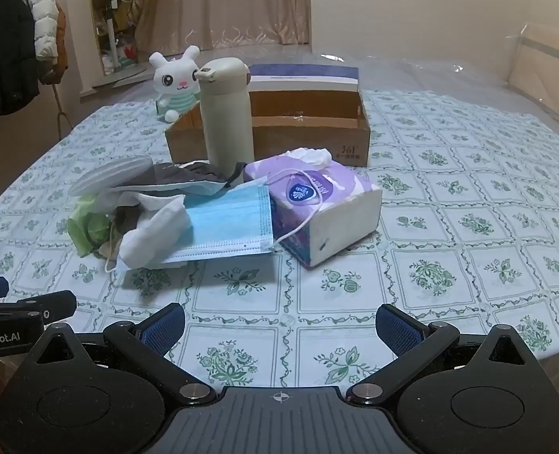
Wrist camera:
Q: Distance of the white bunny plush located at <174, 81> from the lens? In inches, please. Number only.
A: 24.1
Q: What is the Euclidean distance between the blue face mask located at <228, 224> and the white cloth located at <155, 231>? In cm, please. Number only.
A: 7.1
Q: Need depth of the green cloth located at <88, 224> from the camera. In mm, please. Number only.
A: 313
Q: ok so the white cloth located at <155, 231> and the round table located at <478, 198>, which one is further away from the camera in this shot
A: round table
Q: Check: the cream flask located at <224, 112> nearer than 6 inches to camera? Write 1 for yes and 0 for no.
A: 0
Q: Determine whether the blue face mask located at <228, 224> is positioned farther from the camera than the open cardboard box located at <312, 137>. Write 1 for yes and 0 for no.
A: 0
